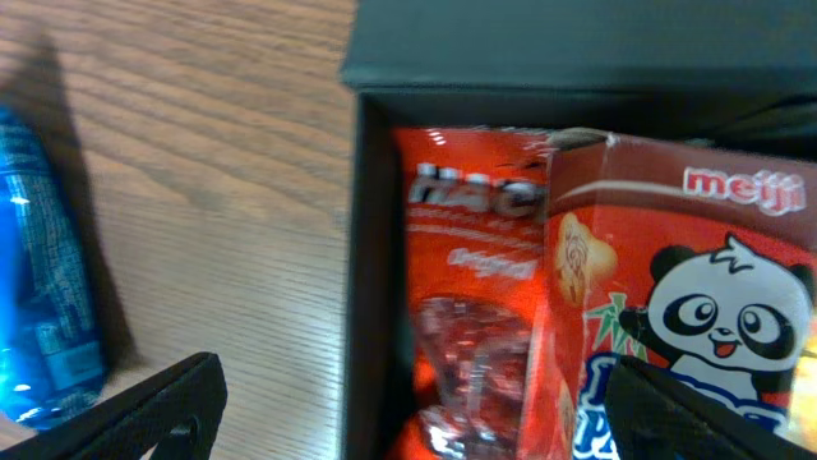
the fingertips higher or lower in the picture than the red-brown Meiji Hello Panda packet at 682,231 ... lower
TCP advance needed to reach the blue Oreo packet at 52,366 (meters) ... 0.079
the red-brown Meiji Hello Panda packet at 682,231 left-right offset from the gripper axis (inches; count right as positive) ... 2.7
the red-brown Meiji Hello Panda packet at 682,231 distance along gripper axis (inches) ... 0.8
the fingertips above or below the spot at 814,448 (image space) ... above
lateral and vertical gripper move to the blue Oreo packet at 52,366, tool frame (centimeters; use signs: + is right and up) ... -17.4, -7.5
